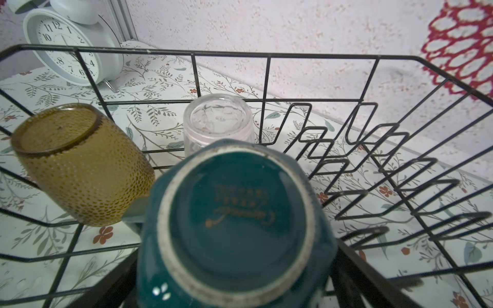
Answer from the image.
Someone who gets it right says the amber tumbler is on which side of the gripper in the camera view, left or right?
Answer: left
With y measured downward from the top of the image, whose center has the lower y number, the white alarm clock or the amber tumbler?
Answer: the white alarm clock
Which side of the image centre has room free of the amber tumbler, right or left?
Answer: right
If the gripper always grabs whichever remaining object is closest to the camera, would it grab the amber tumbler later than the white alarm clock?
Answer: no
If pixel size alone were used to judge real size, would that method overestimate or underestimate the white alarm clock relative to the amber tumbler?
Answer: underestimate
